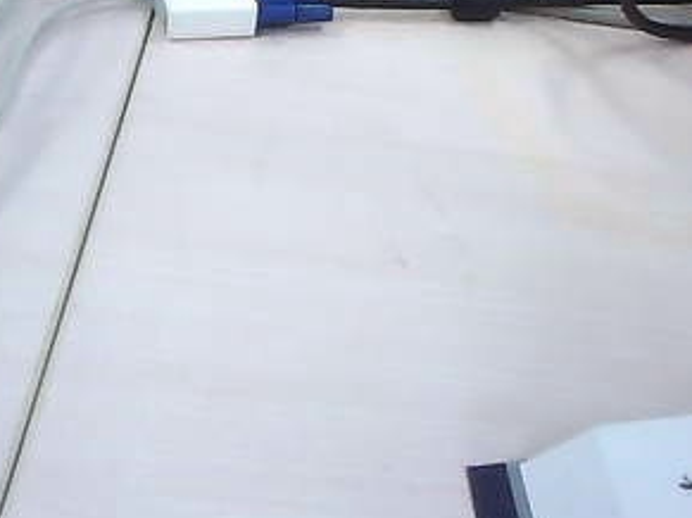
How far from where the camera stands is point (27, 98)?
1.248ft

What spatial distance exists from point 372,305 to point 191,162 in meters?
0.087

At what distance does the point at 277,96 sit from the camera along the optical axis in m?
0.412

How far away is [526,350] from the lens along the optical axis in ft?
1.073

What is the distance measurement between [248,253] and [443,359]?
69 mm

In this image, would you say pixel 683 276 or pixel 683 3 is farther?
pixel 683 3

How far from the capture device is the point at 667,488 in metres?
0.267

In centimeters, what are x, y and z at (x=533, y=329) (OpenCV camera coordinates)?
(5.6, 2.1, 33.5)

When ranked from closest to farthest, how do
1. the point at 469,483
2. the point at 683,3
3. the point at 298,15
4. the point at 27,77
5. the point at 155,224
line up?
the point at 469,483, the point at 155,224, the point at 27,77, the point at 298,15, the point at 683,3

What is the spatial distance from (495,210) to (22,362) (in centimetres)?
17.2

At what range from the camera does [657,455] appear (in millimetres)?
274

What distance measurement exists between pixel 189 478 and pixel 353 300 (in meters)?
0.084

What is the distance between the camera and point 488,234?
36.8cm

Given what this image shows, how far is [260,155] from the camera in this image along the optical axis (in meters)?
0.379

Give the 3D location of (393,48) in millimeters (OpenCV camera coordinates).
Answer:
(21, -90, 458)

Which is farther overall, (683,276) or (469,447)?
(683,276)

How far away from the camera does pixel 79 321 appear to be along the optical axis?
0.987 ft

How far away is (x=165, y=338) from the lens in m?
0.302

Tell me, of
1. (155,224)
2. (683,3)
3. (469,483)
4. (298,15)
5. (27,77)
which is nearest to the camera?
(469,483)

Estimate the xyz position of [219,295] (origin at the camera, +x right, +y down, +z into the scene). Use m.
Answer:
(-0.037, 0.011, 0.319)

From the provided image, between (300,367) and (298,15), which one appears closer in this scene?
(300,367)

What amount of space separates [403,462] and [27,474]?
3.71 inches

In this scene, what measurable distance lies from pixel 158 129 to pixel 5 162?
57 mm
